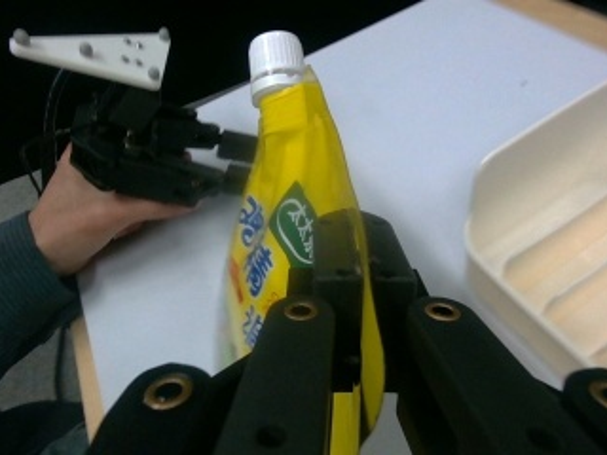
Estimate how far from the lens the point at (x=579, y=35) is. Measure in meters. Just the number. 0.420
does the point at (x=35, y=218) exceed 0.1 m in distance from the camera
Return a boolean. true
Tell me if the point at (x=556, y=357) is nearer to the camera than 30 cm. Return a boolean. true
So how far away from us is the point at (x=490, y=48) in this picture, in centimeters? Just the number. 41.3
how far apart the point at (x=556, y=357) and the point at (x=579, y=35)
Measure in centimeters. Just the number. 37.2
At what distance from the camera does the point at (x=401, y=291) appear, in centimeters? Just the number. 8.0
